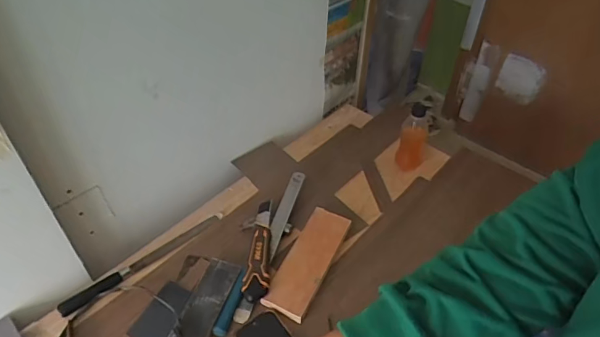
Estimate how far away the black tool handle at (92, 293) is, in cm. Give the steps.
Endpoints: (59, 312), (130, 270)
True span ≈ 14.6 cm
Span in the image = √((130 - 59)² + (312 - 270)²) = 82 px
Focal length ≈ 440 px
Depth = focal length × true span / span in the image = 440 × 14.6 / 82 = 78.3 cm
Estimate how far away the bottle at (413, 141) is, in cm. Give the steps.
Endpoints: (421, 102), (405, 171)
True span ≈ 15.5 cm
Span in the image = √((421 - 405)² + (171 - 102)²) = 71 px
Depth = focal length × true span / span in the image = 440 × 15.5 / 71 = 96.1 cm
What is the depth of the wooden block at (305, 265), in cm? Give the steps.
Endpoints: (332, 213), (280, 312)
True span ≈ 21.1 cm
Span in the image = √((332 - 280)² + (312 - 213)²) = 112 px
Depth = focal length × true span / span in the image = 440 × 21.1 / 112 = 82.9 cm
